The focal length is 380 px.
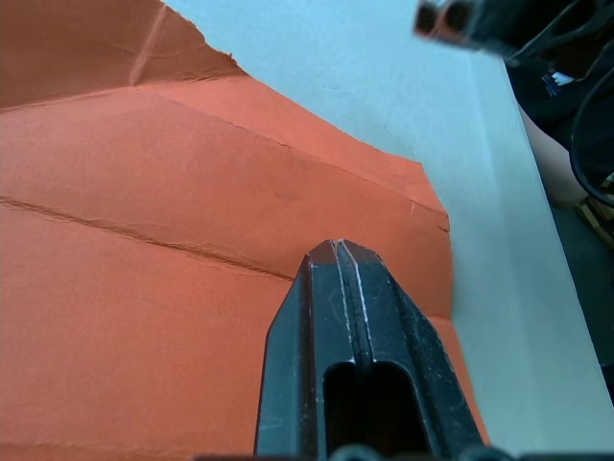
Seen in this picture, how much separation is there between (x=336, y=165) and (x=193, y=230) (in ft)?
0.208

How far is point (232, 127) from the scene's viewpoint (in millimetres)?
121

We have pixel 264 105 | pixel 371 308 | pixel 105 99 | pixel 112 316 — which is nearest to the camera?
pixel 371 308

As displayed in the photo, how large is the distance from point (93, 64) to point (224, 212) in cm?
5.4

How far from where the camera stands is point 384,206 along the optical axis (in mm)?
144

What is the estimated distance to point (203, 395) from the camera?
0.268 feet

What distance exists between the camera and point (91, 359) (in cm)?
7.7

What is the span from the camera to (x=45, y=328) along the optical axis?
75 mm

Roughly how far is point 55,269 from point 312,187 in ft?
0.249

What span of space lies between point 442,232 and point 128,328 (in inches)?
4.47

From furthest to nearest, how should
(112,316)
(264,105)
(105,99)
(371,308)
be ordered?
1. (264,105)
2. (105,99)
3. (112,316)
4. (371,308)

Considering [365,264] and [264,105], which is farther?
[264,105]

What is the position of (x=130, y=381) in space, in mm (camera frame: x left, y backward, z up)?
(37, -78, -32)

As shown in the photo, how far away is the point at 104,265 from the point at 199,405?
1.49 inches

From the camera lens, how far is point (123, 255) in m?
0.088

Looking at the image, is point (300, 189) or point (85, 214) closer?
point (85, 214)

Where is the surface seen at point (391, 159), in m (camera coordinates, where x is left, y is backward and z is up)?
(-0.034, -0.150, 0.027)

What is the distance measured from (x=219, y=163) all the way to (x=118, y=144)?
27 millimetres

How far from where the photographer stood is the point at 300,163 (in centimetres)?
12.9

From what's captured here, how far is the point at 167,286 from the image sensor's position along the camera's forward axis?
9.0 cm

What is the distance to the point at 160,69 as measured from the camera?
117 mm

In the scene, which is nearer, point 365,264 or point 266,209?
point 365,264

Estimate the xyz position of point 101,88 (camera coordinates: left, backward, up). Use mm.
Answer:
(58, -106, 40)
